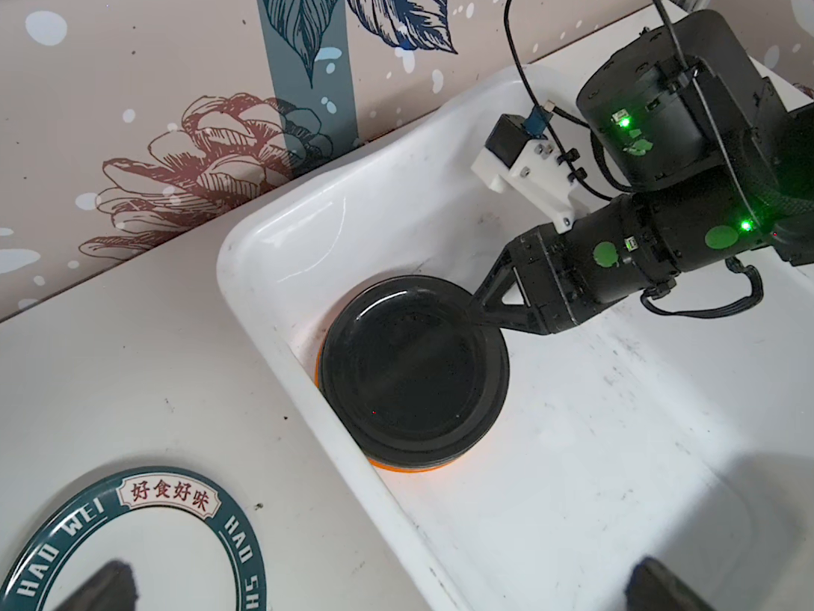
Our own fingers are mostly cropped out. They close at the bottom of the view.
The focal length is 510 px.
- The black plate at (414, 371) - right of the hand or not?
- Yes.
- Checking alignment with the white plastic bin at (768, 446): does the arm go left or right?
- Right.
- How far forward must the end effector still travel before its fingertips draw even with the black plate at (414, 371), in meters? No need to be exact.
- About 0.28 meters.
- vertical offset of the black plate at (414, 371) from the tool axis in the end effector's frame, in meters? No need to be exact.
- Down 0.15 meters.
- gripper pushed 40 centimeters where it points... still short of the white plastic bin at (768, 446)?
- No.
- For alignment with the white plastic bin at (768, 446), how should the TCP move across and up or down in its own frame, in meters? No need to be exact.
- Right 0.31 meters, then down 0.19 meters.
